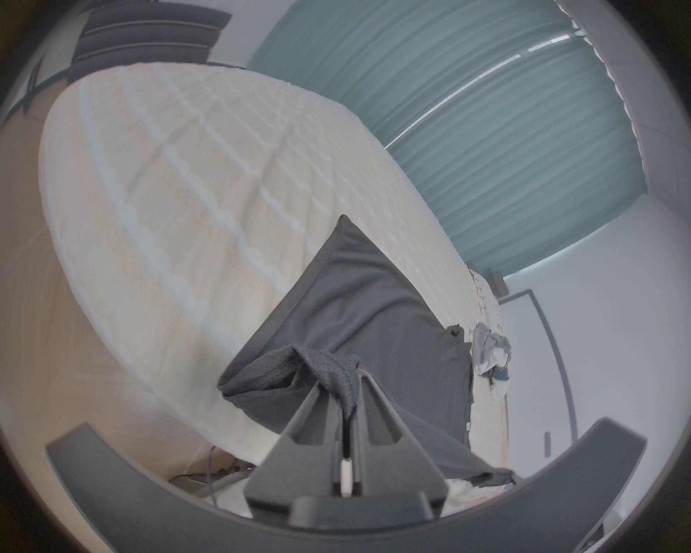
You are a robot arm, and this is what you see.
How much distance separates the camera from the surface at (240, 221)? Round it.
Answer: 18 centimeters
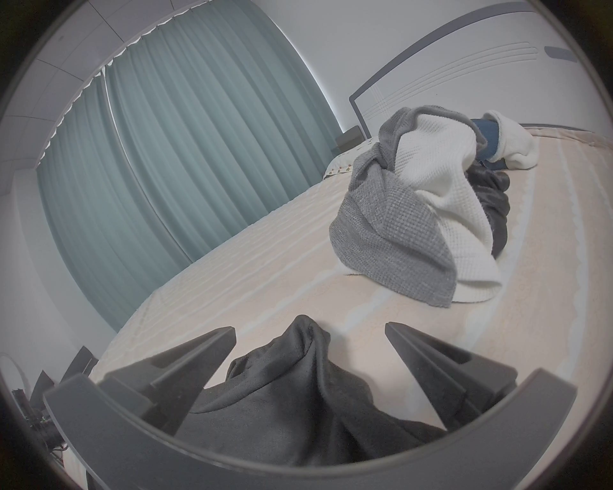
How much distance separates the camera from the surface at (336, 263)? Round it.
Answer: 21 centimeters
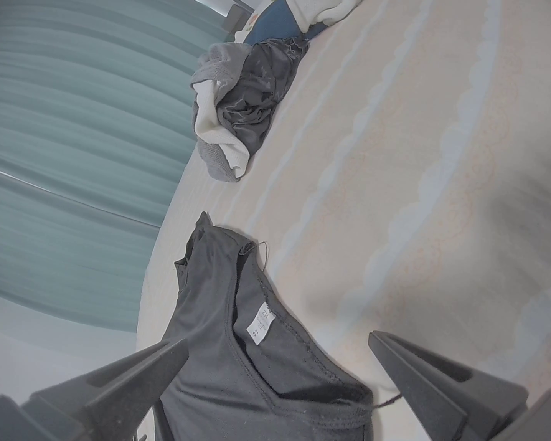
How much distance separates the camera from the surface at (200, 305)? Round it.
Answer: 27 centimeters
